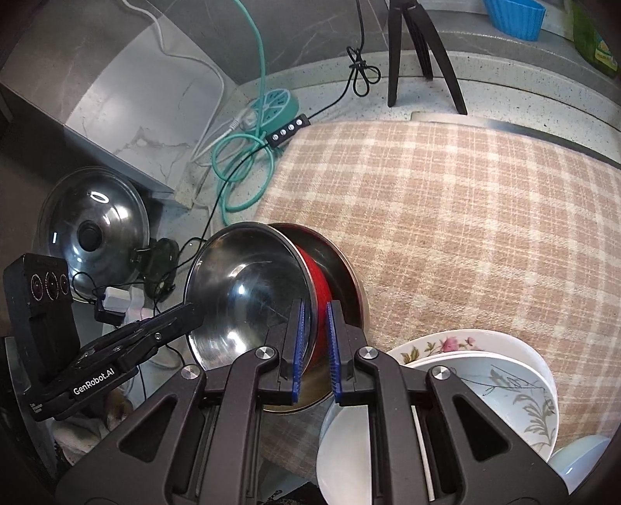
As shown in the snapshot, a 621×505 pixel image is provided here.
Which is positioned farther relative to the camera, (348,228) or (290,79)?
(290,79)

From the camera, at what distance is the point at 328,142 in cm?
28.2

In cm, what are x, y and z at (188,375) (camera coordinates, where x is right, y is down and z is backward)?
(-4.0, 4.2, -6.2)

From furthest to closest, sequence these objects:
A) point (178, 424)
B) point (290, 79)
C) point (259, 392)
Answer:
point (290, 79)
point (259, 392)
point (178, 424)

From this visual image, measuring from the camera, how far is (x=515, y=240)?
0.502 feet

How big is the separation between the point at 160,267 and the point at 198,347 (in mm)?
349

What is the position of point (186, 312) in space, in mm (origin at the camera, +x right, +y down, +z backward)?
(-89, 47, -149)

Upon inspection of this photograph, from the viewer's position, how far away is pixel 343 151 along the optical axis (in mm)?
266

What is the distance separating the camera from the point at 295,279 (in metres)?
0.156

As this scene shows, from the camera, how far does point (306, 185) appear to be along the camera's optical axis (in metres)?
0.274

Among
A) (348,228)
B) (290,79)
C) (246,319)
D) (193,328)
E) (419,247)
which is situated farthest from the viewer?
(290,79)

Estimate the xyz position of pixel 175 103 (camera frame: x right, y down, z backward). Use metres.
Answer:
(-0.268, -0.279, -0.353)

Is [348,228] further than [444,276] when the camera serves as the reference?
Yes

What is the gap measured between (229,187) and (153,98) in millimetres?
245

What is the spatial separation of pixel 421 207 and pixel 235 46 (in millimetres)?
465

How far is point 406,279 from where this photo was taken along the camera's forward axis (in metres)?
0.191

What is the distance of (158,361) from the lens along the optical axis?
0.352 metres

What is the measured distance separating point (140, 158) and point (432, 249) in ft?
1.533

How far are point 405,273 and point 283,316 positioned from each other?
0.107 meters

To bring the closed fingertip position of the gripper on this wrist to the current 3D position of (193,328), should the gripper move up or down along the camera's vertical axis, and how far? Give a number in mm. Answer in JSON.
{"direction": "down", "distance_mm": 23}

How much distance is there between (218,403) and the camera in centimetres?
6.4

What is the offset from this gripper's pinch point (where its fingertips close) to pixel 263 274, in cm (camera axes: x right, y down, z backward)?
(-3.6, -1.6, -4.1)

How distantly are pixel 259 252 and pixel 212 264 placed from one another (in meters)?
0.039

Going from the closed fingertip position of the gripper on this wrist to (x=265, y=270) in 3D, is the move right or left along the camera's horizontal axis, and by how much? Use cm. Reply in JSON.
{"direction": "left", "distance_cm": 3.4}

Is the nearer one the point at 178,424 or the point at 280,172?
the point at 178,424

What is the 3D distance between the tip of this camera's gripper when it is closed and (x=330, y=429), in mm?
90

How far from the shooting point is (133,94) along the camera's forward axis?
272mm
